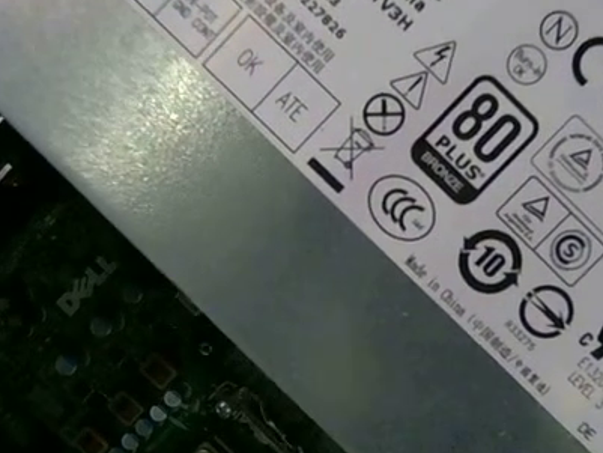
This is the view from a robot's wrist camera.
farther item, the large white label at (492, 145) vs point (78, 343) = point (78, 343)
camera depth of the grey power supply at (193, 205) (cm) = 6.7
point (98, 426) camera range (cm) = 21.9
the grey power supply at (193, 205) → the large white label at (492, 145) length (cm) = 3.3
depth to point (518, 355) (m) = 0.062
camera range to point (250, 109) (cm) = 6.5
